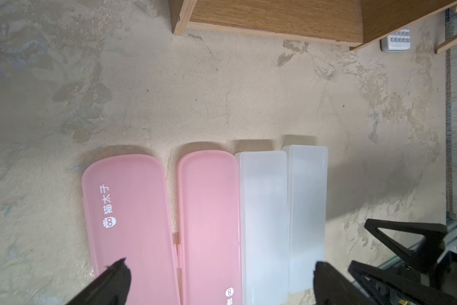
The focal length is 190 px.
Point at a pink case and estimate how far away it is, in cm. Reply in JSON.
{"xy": [208, 169], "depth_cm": 22.4}
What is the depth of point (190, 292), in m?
0.218
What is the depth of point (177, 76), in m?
0.222
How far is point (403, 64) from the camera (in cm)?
41.4
